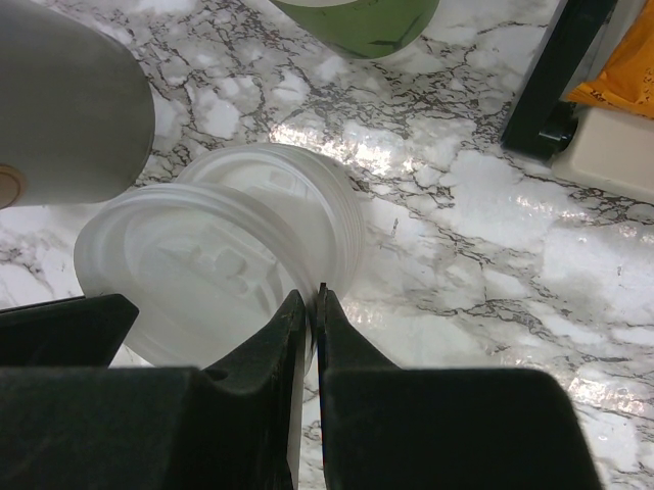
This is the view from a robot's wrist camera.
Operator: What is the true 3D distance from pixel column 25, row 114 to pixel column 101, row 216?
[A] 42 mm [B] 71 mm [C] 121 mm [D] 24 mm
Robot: [B]
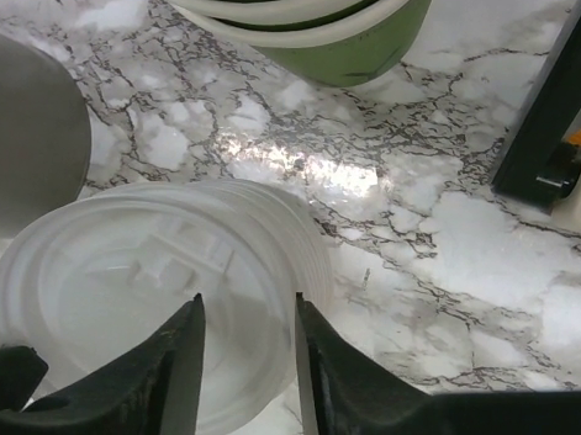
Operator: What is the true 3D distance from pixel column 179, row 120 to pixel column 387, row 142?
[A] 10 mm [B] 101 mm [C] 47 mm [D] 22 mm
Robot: [B]
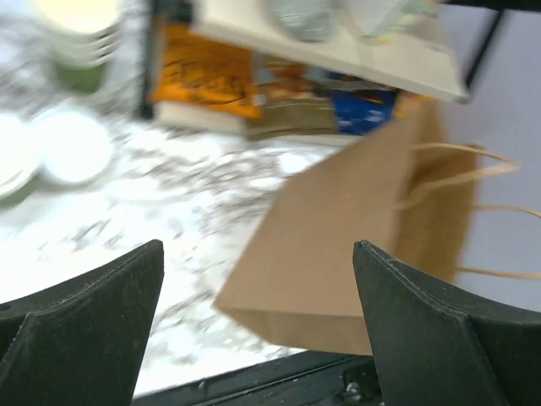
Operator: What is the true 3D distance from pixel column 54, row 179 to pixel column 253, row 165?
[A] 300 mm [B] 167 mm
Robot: [A]
